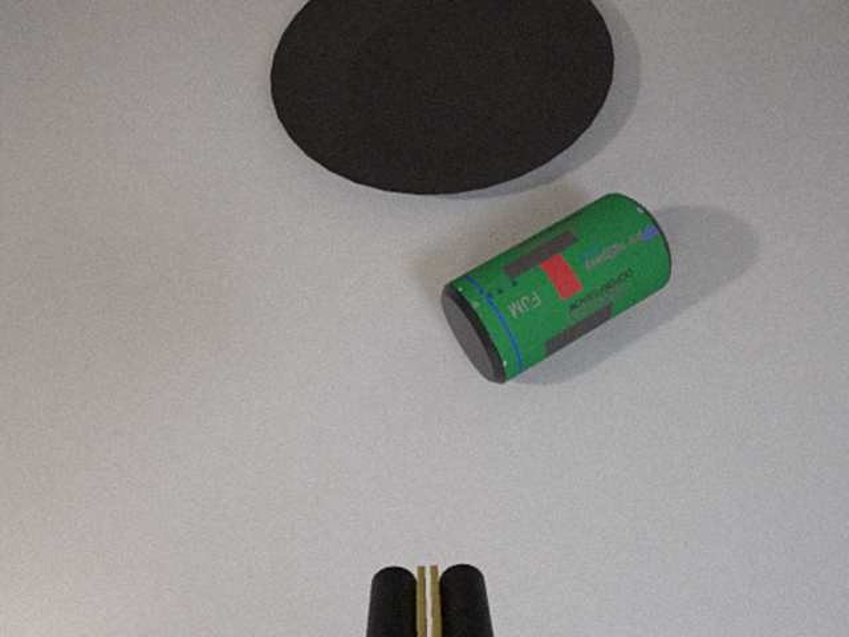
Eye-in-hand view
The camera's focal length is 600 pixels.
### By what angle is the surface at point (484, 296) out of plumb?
85 degrees.

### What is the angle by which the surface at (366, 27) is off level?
17 degrees.

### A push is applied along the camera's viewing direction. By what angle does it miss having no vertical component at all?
64 degrees.

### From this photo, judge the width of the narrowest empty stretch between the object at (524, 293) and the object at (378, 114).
53 mm.

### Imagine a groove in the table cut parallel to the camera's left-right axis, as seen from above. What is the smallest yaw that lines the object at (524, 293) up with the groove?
30 degrees.

